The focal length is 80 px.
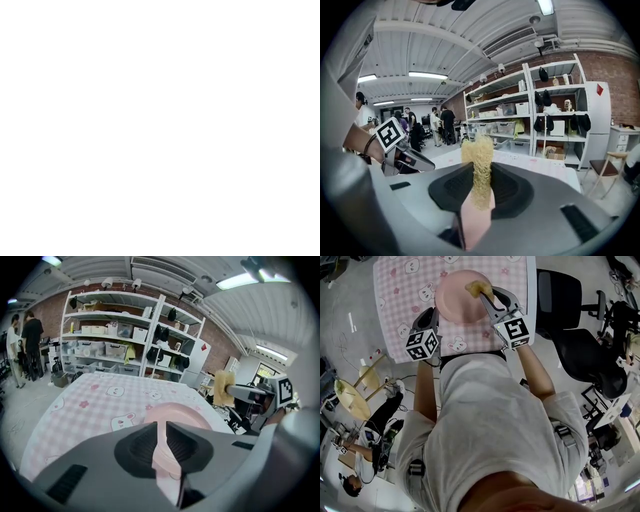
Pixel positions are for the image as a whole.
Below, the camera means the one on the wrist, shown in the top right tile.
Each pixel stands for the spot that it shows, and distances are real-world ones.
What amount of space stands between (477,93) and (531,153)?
217.2 cm

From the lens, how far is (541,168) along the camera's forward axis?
27.3cm

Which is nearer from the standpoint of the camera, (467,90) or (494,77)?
(494,77)

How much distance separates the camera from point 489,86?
1.84 m

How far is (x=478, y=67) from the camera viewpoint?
2.35 m

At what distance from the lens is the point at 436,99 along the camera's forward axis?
482.2cm

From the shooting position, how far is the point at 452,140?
3090 mm

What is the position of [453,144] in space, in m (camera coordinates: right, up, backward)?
(-1.237, -0.803, -2.977)

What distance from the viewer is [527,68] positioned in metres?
1.04

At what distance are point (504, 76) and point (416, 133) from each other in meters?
3.51

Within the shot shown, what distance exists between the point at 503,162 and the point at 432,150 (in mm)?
2995

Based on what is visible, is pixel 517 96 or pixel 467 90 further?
pixel 467 90

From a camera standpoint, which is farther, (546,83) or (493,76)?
(493,76)

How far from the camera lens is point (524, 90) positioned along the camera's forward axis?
1.24m

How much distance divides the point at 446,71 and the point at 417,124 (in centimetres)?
229.6

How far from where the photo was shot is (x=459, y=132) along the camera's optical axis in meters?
3.45

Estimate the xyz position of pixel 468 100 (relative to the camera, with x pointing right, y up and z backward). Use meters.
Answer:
(-0.420, 0.793, -2.252)
